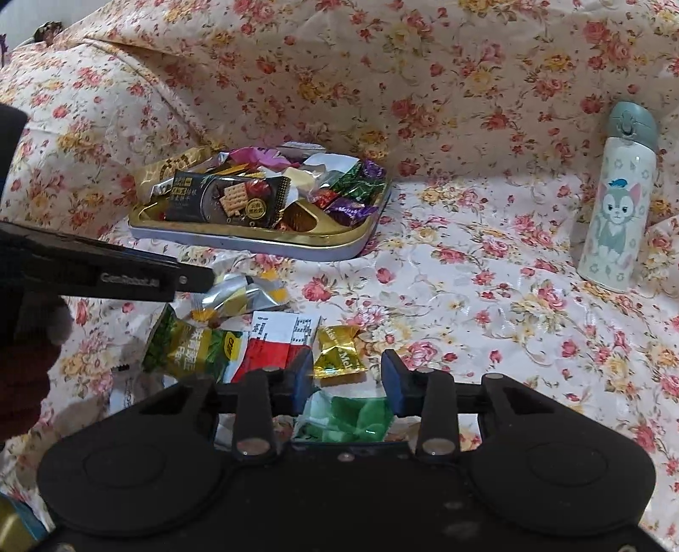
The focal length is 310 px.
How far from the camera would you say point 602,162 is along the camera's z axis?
0.231 meters

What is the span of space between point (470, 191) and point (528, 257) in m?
0.119

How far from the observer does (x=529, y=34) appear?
18.9 cm

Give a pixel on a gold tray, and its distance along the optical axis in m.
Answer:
(254, 244), 0.266 m

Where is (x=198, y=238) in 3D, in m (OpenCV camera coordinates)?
(-0.143, -0.038, 0.279)

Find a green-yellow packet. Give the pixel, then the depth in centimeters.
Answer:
(195, 348), 17.2 centimeters

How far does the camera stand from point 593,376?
0.539 feet

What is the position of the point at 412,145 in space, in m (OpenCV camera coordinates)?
(0.079, -0.161, 0.359)

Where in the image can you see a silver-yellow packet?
(237, 297)

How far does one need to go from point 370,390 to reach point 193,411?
128mm

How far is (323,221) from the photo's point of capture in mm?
262

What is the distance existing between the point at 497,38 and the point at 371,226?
225mm

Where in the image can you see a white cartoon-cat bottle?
[615, 212]

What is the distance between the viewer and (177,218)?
0.951ft

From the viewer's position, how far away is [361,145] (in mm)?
382

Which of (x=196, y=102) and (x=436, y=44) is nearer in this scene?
(x=436, y=44)

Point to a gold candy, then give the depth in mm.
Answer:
(339,352), 184 mm

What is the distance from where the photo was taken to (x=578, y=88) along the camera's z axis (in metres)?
0.212

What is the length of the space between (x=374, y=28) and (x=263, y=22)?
129 millimetres

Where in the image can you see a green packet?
(352, 418)

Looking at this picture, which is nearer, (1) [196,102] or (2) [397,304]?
(2) [397,304]

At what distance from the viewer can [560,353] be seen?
184mm
